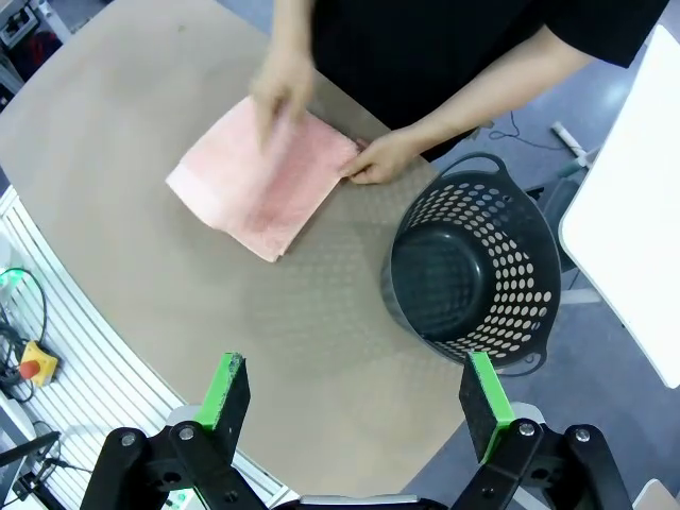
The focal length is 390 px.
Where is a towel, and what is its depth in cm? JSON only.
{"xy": [253, 193], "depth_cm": 57.3}
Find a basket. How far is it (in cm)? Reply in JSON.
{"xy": [471, 270], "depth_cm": 66.4}
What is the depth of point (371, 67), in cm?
62.0
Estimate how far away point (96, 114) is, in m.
0.64
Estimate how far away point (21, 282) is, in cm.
70.4
